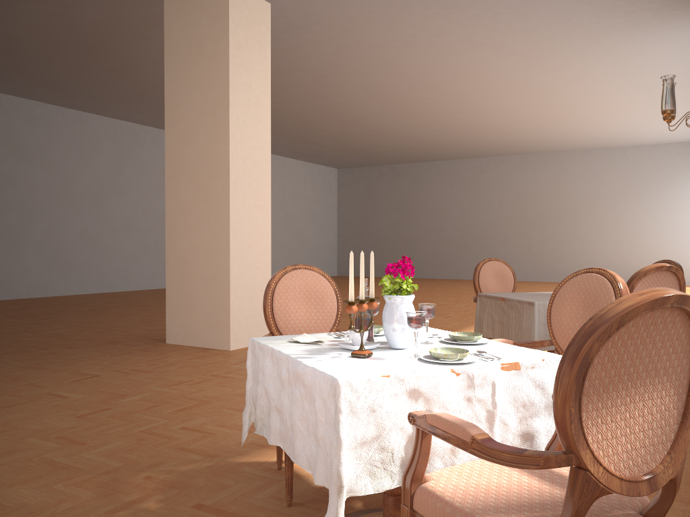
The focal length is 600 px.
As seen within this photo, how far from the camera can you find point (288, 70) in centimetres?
1001

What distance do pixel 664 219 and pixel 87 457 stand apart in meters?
17.5

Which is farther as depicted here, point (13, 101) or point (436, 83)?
point (13, 101)

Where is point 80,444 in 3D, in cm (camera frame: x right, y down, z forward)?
(-135, 92, 306)

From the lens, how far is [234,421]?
3.48 m

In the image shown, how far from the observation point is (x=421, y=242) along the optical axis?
67.7 feet

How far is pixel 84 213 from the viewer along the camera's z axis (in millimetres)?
13135

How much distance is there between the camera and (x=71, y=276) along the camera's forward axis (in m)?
12.9

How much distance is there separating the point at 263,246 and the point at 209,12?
2.39 meters

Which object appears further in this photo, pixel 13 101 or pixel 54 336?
pixel 13 101

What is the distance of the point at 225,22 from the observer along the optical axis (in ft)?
19.1

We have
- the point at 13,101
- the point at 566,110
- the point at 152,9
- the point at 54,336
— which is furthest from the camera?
the point at 566,110

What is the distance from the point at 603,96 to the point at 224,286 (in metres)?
9.20

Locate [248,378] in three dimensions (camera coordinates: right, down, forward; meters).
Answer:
(-0.35, 0.41, 2.18)

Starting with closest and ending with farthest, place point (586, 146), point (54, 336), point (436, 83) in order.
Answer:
point (54, 336) < point (436, 83) < point (586, 146)

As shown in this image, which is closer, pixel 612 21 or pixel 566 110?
pixel 612 21

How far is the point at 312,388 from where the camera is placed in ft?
5.35

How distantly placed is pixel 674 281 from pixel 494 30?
5907 millimetres

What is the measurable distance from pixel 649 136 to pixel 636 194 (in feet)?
6.33

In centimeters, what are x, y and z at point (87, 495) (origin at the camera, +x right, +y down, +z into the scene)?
(-105, 93, 243)

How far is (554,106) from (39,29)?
9.62 m

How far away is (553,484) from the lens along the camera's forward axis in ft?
4.77

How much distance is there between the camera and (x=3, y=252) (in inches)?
457
